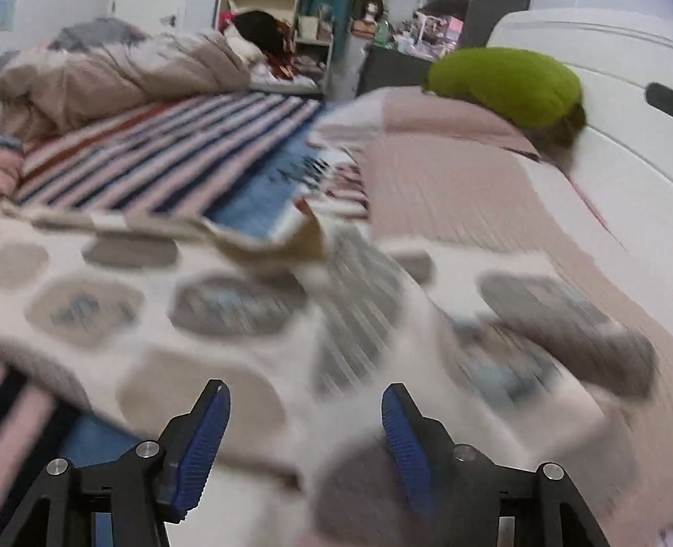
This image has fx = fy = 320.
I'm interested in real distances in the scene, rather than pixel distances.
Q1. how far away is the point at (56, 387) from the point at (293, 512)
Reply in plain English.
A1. Approximately 17.7 centimetres.

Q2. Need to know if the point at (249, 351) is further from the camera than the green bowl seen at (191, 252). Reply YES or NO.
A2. I don't see the green bowl anywhere in the frame.

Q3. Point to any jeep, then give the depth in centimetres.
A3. I don't see the jeep anywhere in the frame.

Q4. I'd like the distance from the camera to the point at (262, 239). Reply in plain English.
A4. 33.6 centimetres or so.

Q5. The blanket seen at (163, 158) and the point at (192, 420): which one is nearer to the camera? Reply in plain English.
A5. The point at (192, 420) is nearer.

